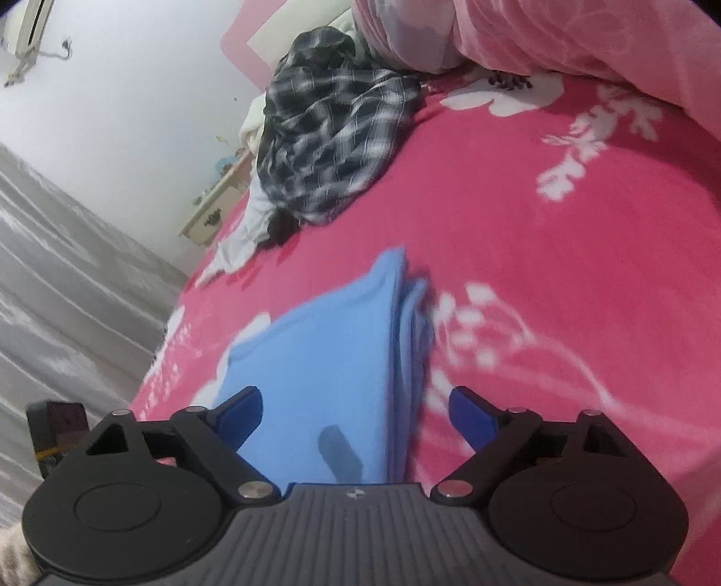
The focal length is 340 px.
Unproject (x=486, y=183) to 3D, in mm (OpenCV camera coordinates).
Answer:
(87, -77, 218)

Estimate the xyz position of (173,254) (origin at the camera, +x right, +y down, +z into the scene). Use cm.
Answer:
(-97.0, -21.0, 158.0)

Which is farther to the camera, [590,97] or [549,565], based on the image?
[590,97]

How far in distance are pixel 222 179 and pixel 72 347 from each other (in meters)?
0.969

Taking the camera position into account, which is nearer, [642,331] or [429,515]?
[429,515]

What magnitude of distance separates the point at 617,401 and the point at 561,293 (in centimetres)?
5.6

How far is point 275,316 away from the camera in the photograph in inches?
13.07

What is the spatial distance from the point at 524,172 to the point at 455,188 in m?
0.059

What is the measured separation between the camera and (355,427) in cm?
15.2

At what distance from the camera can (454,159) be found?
0.884 feet

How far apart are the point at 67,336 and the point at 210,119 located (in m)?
1.207

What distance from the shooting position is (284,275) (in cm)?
37.5

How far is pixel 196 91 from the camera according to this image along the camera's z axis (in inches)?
49.79

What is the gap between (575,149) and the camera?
0.168m

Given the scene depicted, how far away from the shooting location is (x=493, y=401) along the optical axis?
0.424 ft

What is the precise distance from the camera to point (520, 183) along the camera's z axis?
192 millimetres

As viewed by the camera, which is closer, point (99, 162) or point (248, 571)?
point (248, 571)

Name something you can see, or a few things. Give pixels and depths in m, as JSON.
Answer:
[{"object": "nightstand", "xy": [217, 201], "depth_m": 1.335}]
